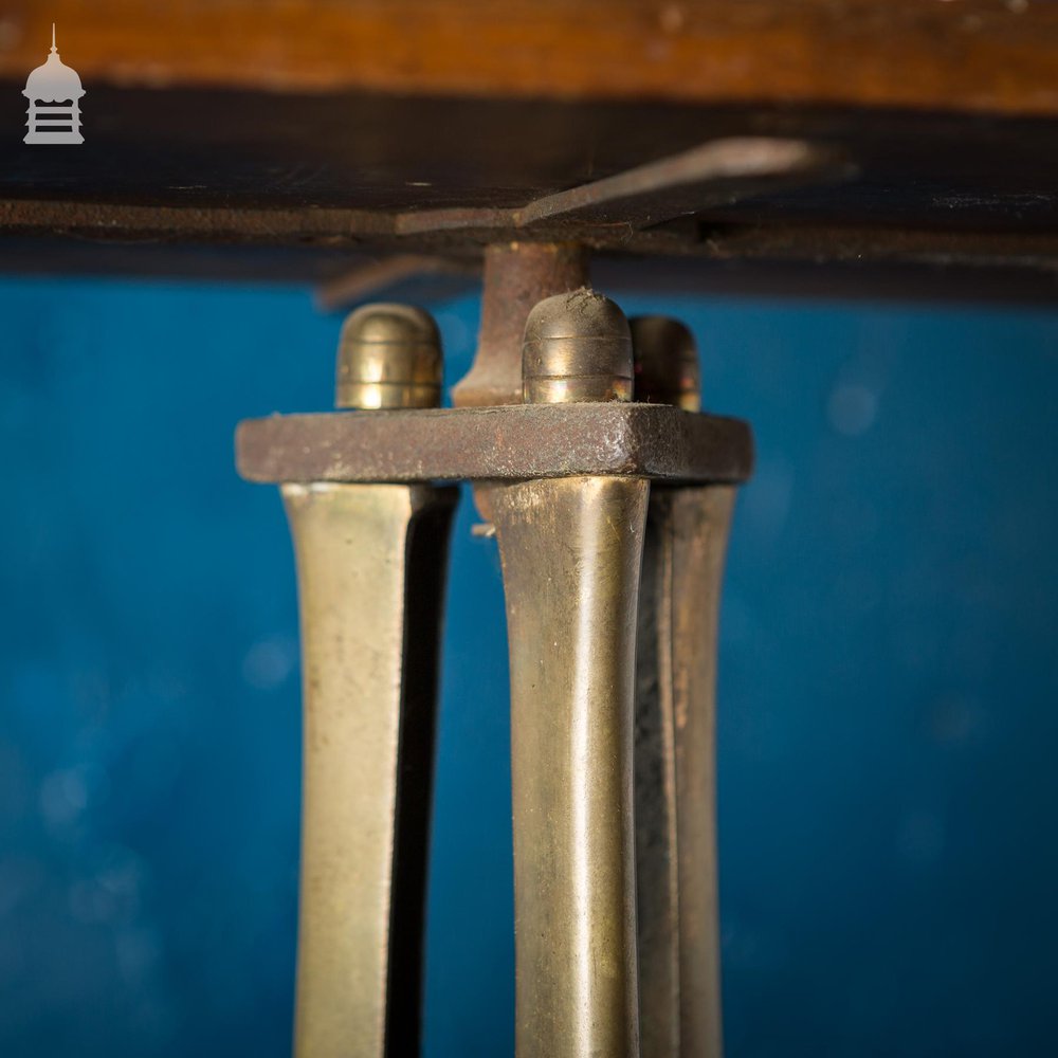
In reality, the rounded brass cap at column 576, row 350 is 0.021m wide.
